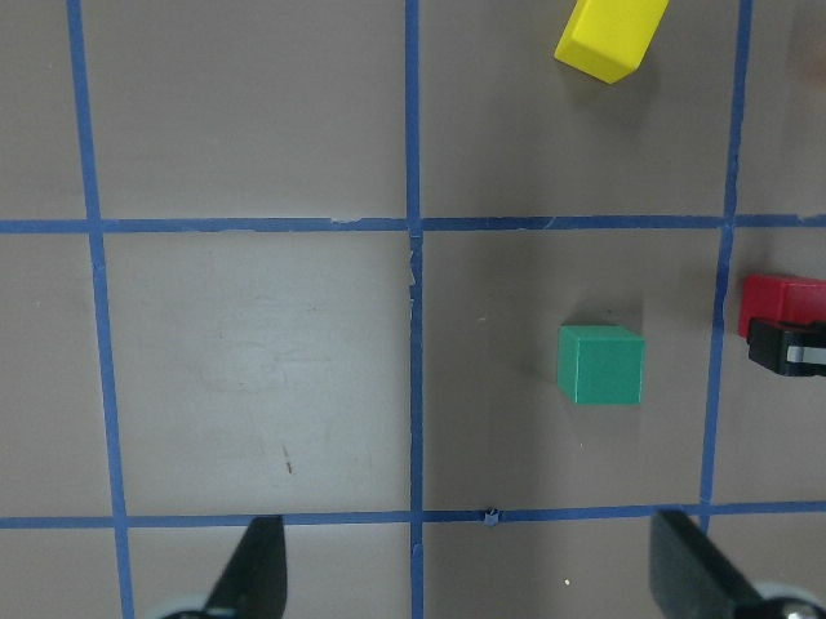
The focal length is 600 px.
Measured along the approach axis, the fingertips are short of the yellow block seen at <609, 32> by 247 mm.
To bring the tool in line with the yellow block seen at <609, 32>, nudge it right.
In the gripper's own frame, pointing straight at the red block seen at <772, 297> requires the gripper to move up.
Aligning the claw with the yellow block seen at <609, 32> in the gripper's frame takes 112 mm to the right and 213 mm up.
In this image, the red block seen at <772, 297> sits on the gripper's right.
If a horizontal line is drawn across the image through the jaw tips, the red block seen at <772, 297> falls above it.
